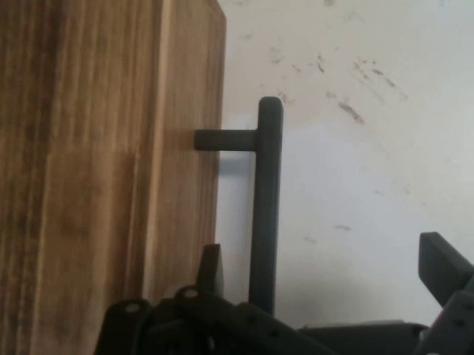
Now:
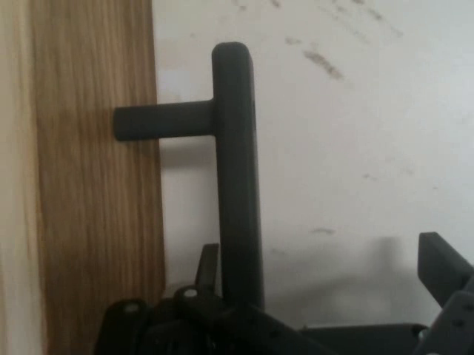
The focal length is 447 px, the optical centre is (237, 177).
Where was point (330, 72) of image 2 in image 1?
[356, 118]
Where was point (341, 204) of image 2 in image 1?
[356, 211]
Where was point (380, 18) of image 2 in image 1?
[393, 85]
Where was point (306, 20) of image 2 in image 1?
[342, 82]
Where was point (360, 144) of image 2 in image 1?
[373, 170]
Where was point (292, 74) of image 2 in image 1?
[329, 118]
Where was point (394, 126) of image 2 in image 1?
[398, 159]
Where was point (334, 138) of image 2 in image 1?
[355, 164]
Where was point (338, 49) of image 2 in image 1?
[363, 104]
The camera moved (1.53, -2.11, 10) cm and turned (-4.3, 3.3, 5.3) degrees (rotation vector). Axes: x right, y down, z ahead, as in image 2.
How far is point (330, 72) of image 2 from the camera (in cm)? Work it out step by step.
Match in image 1: (356, 118)
Lens distortion: small
With the camera's turn undone = (356, 118) rotated by (4.3, -3.3, -5.3) degrees = (323, 75)
Shift in x = 323 - 330 = -7 px, too small to triangulate
Depth by eye: about 22.8 cm
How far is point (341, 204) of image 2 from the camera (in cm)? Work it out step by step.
Match in image 1: (356, 211)
Lens distortion: small
With the camera's turn undone = (356, 211) rotated by (4.3, -3.3, -5.3) degrees = (330, 167)
Shift in y = 167 - 204 = -37 px
Pixels from centre = 167 - 177 = -10 px
Depth = (focal length * move down - pixels from centre * move ahead) / shift = (447 * (-2.11) - (-10) * 10) / (-37) = (-943.17 - (-100)) / (-37) = -843.17 / (-37) = 22.8 cm
